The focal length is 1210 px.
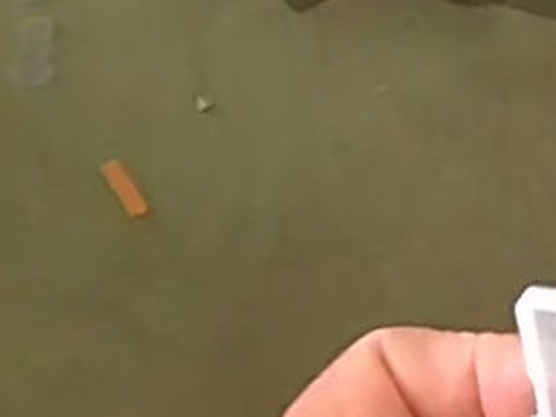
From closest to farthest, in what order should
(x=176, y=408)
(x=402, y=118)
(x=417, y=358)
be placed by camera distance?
(x=417, y=358)
(x=176, y=408)
(x=402, y=118)

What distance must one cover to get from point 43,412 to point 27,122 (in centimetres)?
6.6

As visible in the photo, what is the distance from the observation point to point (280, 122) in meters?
0.286

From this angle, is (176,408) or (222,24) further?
(222,24)

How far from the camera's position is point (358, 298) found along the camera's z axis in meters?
0.269

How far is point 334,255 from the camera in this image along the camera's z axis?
10.75 inches

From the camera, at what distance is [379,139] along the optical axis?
0.283 metres

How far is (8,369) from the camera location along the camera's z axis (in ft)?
0.872

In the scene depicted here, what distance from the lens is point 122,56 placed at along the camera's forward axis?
0.289 meters

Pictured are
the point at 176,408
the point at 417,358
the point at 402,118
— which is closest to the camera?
the point at 417,358

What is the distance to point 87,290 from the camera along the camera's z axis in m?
0.270

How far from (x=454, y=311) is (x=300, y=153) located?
52 millimetres

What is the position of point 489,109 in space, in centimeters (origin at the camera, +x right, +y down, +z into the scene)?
(5.0, -2.4, 28.3)

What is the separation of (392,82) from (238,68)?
3.7 centimetres

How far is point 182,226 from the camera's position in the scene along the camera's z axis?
274 mm

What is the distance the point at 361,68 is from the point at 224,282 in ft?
0.206

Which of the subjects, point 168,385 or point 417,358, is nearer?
point 417,358

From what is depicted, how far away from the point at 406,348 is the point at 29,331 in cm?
10.5

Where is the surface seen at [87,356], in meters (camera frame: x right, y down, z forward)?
(-0.040, 0.032, 0.265)

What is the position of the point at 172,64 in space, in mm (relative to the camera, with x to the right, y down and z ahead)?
(-25, -34, 289)

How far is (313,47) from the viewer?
0.292 metres

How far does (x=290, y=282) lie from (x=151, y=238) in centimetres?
3.3
